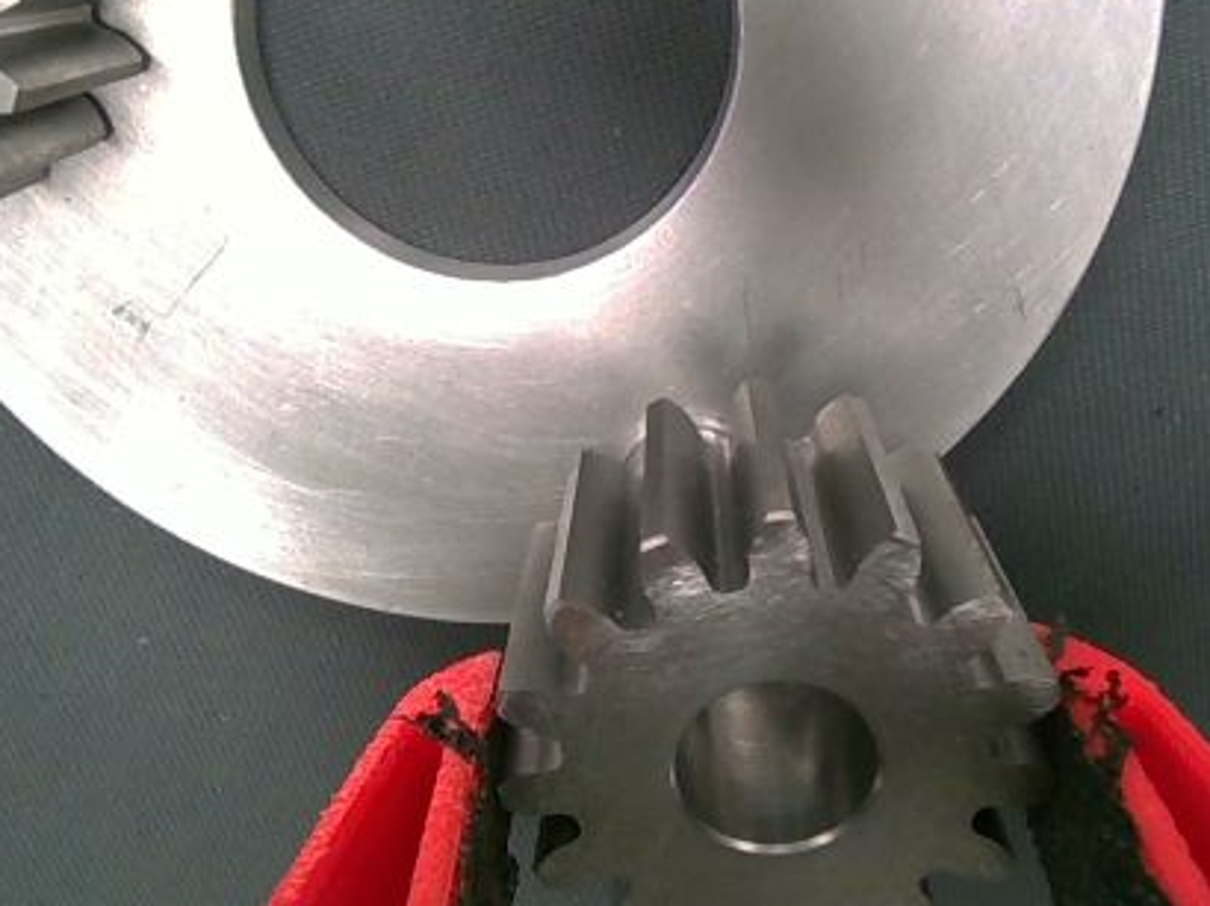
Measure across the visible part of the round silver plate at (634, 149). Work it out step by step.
Physical size ≈ 10.7 cm
Opposite edges: (101, 149), (1131, 149)
Size in pixels = 1131 - 101 = 1030 px
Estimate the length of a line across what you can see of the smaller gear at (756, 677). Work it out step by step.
Physical size ≈ 3.9 cm
Opposite edges: (506, 677), (1055, 677)
Size in pixels = 1055 - 506 = 549 px
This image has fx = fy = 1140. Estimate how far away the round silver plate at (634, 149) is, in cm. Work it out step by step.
Distance from the camera = focal length × physical size / size in pixels = 1140 × 10.7 / 1030 = 11.8 cm
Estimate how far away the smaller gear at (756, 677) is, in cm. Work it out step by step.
Distance from the camera = focal length × physical size / size in pixels = 1140 × 3.9 / 549 = 8.1 cm
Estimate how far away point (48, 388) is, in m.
0.125
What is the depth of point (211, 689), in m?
0.149
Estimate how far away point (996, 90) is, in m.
0.117
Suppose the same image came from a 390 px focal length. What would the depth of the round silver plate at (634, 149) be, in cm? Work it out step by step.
Distance from the camera = focal length × physical size / size in pixels = 390 × 10.7 / 1030 = 4.1 cm
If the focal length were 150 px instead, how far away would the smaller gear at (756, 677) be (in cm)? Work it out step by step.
Distance from the camera = focal length × physical size / size in pixels = 150 × 3.9 / 549 = 1.1 cm
